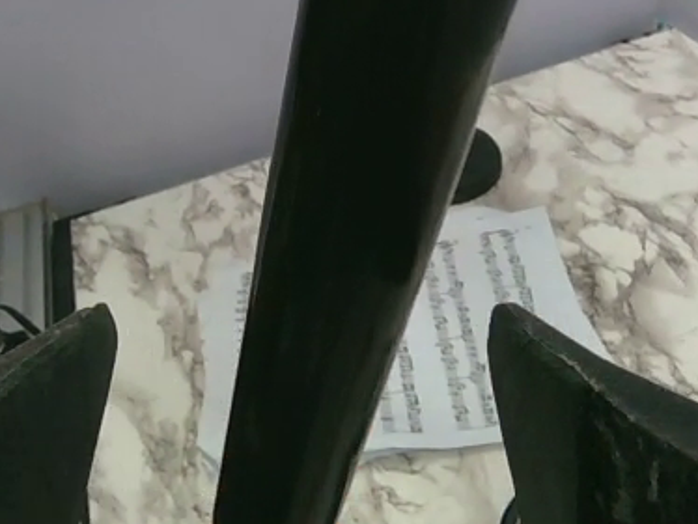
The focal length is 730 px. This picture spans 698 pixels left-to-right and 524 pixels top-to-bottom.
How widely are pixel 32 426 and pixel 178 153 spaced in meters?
0.706

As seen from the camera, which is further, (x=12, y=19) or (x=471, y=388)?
(x=12, y=19)

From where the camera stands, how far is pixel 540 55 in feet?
2.812

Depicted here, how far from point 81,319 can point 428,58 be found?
0.258 ft

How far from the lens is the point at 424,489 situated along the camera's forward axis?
1.613ft

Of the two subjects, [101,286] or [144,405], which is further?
[101,286]

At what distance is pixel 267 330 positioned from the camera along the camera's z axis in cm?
15.0

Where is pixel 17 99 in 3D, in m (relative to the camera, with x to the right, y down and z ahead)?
(-0.322, -0.158, 0.691)

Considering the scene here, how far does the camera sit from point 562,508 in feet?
0.341

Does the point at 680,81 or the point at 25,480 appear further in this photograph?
the point at 680,81

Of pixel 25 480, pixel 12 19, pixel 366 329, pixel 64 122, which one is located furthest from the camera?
pixel 64 122

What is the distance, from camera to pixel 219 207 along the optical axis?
72.5cm

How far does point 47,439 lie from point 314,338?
0.054m

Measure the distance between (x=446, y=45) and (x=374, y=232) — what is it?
0.036 m

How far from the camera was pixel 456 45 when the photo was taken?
11.9 cm

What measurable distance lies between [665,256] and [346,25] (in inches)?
21.52

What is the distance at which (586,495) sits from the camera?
3.67 inches

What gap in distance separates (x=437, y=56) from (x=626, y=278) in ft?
1.691

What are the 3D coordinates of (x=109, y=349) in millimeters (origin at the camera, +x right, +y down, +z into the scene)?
(-48, 18, 147)

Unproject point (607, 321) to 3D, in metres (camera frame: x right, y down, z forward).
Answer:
(0.196, 0.045, 0.563)

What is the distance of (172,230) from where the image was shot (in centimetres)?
71.0

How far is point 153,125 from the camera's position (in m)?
0.755

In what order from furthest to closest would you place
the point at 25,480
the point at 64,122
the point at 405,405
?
1. the point at 64,122
2. the point at 405,405
3. the point at 25,480
